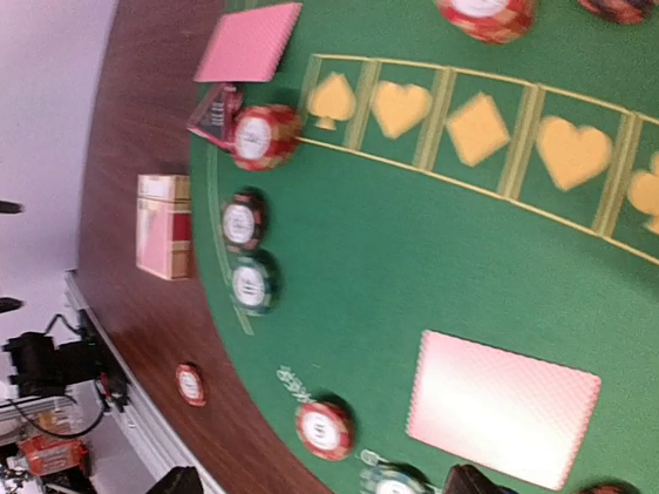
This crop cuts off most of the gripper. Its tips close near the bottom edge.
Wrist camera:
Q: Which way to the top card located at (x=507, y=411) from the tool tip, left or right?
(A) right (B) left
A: A
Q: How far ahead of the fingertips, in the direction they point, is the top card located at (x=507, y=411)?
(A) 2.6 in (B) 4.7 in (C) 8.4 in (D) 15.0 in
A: A
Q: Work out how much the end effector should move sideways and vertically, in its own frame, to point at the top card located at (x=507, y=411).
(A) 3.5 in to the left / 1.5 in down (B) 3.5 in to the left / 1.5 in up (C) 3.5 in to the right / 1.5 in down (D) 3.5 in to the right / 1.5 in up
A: C
